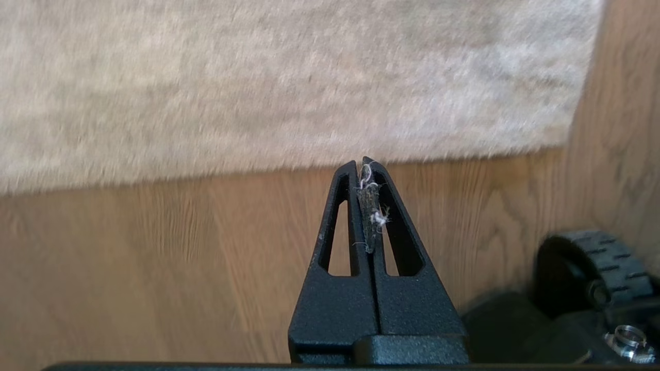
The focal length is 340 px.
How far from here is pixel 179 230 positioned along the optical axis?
47.8 cm

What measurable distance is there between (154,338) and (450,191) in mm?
533

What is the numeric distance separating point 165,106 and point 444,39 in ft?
1.111

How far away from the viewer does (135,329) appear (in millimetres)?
549

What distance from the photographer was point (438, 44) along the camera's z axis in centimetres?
38.9

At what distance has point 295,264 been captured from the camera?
0.510 metres

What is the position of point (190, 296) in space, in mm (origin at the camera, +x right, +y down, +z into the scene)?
(-222, 167, 526)

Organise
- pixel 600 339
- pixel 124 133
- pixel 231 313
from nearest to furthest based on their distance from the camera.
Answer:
pixel 600 339, pixel 124 133, pixel 231 313

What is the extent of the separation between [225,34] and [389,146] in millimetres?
232

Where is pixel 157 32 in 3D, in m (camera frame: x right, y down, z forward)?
(-0.194, -0.177, 0.370)

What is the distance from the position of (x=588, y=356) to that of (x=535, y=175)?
0.810 ft

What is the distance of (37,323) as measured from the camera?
53.8cm

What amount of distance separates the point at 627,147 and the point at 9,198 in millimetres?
847

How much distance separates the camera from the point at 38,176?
0.431m

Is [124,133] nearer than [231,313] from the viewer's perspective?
Yes

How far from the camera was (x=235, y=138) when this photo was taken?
0.421 meters

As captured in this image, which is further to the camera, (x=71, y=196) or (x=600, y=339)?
(x=71, y=196)

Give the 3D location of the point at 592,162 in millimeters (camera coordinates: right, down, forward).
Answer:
(366, -41, 465)

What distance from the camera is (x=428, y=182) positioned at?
46.7cm

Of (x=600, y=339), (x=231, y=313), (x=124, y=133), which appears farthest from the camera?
(x=231, y=313)

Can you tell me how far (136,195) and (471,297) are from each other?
1.744 feet

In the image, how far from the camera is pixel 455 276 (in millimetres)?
532
